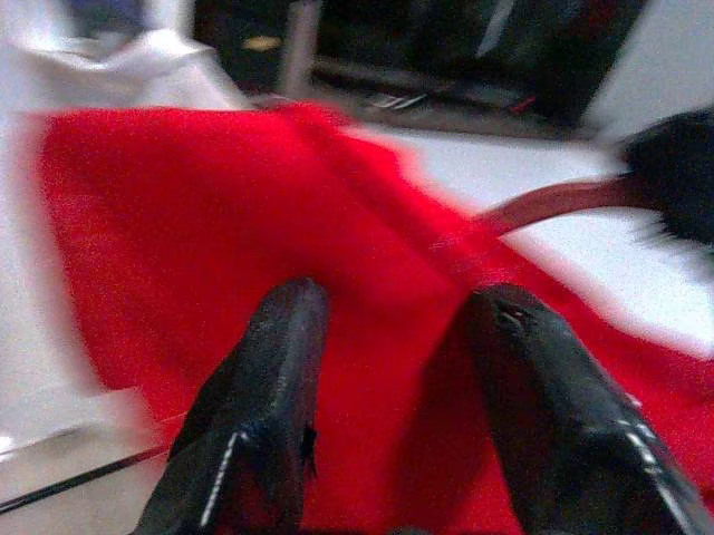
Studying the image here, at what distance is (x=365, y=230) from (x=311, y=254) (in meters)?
0.01

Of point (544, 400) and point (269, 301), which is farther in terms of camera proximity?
point (269, 301)

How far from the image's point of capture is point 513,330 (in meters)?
0.07

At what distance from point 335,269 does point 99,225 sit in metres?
0.06

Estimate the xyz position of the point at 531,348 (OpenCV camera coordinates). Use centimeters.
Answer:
(2.6, 1.2, 6.9)

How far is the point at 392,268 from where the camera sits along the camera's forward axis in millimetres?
100

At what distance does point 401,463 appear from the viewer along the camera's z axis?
3.87 inches

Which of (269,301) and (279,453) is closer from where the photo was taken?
(279,453)

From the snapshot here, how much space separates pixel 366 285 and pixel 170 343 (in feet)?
0.16

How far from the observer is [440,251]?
0.10 metres

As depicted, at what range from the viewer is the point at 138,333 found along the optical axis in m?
0.11

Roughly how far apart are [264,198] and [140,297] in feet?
0.13

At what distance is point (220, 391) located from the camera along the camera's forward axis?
0.209ft

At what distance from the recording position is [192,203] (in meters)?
0.11

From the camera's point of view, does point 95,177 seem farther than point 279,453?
Yes

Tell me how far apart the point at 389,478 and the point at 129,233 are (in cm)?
8.4

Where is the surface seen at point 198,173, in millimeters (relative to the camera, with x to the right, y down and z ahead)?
(-38, -23, 105)

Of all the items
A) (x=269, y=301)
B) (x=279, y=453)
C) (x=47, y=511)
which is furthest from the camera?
(x=47, y=511)

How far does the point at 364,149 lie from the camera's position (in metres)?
0.10

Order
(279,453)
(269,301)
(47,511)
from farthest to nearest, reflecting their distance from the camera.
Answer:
(47,511)
(269,301)
(279,453)

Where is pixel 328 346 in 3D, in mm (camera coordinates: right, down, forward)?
(-7, 17, 104)

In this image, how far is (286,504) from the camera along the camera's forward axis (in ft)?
0.21
